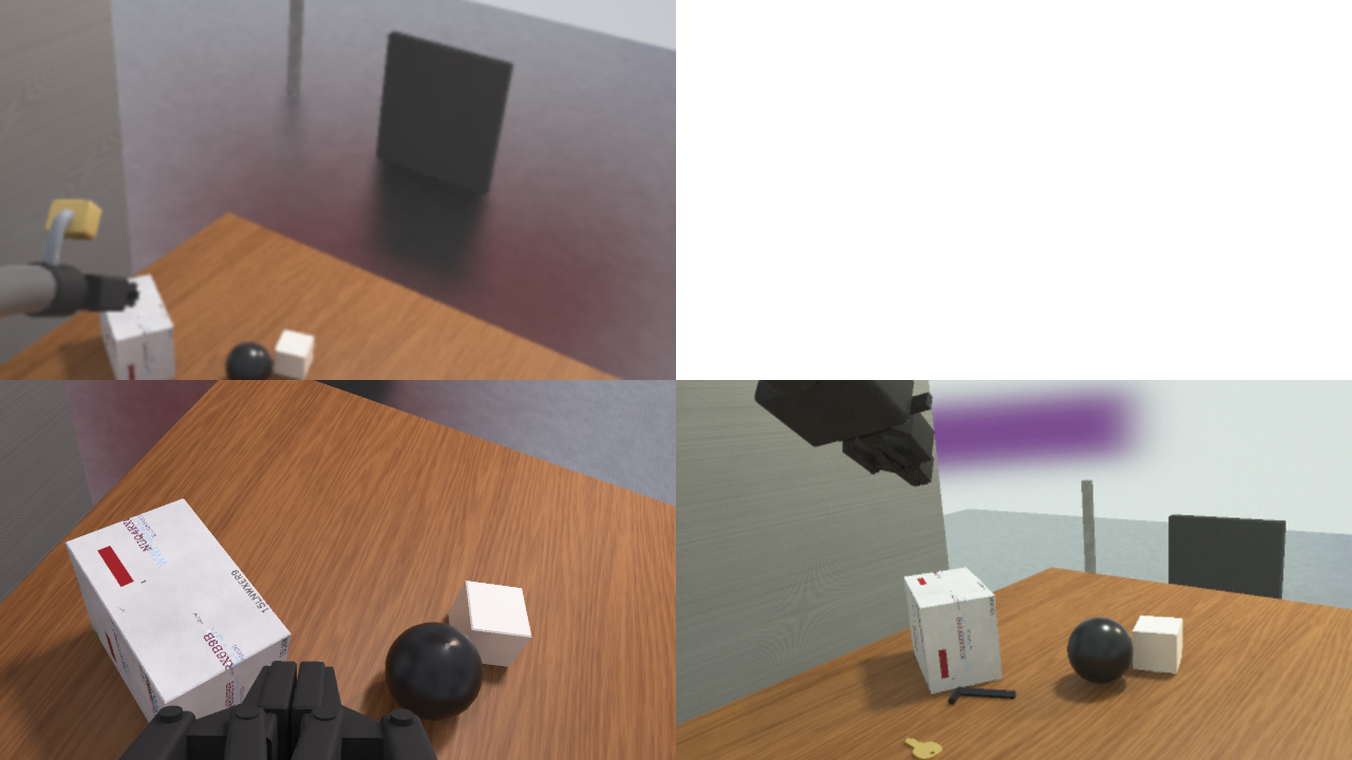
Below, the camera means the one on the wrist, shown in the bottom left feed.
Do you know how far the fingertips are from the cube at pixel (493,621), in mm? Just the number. 293
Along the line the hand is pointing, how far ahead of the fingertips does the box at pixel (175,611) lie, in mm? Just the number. 170
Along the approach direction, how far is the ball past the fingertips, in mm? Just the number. 202
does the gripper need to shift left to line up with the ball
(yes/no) no
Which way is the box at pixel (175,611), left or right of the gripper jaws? left
